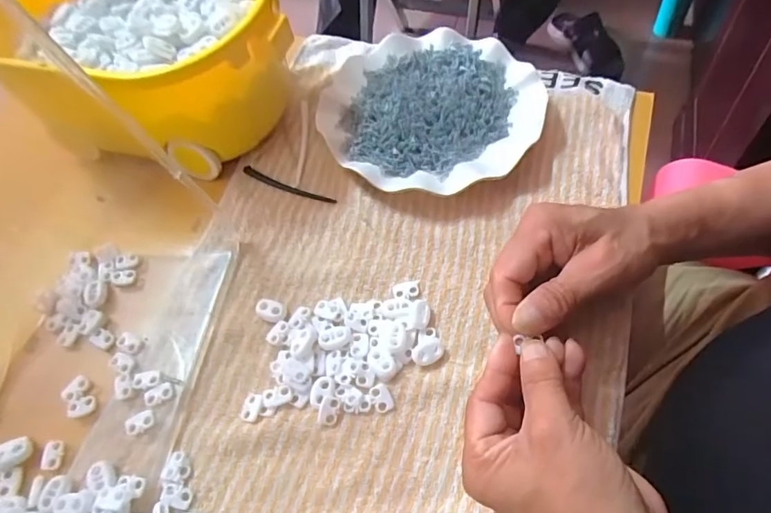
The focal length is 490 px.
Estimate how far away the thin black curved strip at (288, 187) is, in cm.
40.5
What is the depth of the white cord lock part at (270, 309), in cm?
35.3
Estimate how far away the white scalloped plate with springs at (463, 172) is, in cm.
42.3
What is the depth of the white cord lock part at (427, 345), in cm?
33.6
